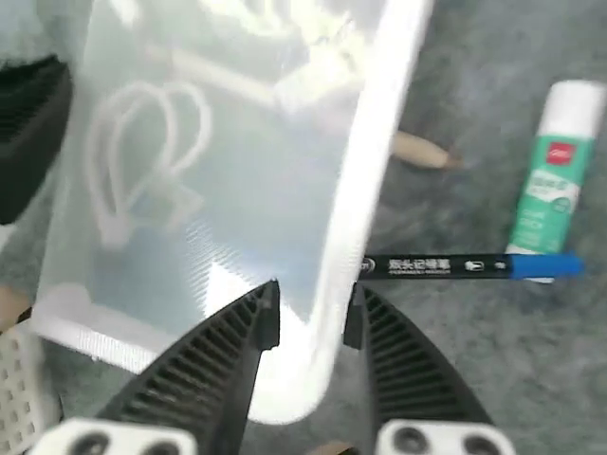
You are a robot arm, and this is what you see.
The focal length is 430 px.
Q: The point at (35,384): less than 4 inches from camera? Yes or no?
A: no
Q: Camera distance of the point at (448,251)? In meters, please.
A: 0.193 meters
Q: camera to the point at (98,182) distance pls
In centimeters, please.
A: 20.4 centimeters
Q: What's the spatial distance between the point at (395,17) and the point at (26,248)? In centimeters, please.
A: 20.5 centimeters
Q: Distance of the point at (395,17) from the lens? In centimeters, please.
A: 18.1 centimeters
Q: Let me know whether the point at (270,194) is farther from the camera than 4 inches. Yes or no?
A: yes
